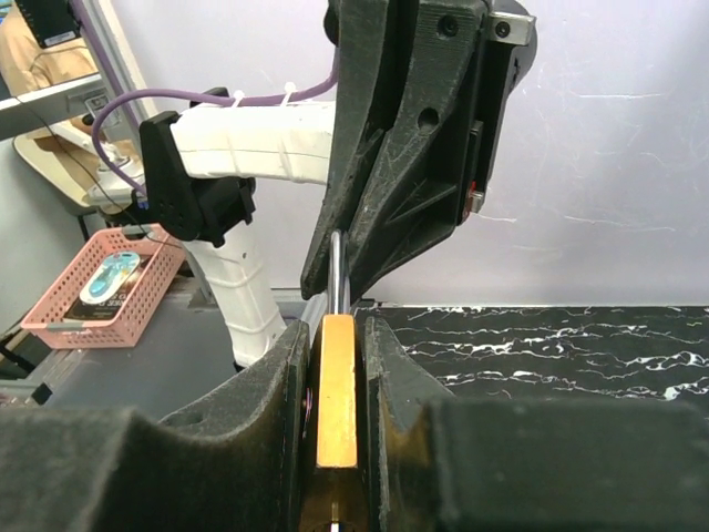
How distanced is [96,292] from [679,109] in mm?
1054

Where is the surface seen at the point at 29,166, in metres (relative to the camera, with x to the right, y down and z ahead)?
(-1.651, -0.503, 2.455)

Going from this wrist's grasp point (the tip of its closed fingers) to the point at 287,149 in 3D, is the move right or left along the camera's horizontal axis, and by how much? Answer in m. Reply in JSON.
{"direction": "left", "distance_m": 0.046}

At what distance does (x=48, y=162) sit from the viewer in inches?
89.72

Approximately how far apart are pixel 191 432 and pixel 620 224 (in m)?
0.802

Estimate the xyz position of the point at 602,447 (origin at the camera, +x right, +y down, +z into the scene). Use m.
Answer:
(0.017, 0.012, 0.031)

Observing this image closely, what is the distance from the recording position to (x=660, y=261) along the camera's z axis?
29.80 inches

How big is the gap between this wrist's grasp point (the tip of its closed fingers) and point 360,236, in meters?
0.048

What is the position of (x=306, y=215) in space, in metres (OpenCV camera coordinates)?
(-0.085, -0.089, 0.857)

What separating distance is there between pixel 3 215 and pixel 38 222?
0.615ft

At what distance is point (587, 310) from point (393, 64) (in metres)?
0.699

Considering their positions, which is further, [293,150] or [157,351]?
[157,351]

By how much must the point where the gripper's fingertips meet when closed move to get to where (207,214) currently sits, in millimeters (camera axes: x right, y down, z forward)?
(-135, -68, 311)

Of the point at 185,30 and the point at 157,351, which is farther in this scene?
the point at 157,351

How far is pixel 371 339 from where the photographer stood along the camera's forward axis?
11.7cm

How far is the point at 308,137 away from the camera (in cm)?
35.1

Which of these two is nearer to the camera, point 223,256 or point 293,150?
point 293,150

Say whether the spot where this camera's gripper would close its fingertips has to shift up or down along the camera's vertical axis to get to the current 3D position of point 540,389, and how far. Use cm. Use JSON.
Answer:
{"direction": "down", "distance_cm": 15.5}

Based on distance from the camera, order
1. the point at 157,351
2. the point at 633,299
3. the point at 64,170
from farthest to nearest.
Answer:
the point at 64,170, the point at 157,351, the point at 633,299

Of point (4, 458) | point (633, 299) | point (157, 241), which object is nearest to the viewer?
point (4, 458)

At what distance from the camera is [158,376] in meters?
0.839

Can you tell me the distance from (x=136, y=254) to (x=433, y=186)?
1.010 meters

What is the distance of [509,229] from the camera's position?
781mm

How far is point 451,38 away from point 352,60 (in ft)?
0.132

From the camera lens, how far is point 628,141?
2.165 feet

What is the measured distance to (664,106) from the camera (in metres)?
0.624

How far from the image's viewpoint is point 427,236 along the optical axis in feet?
0.736
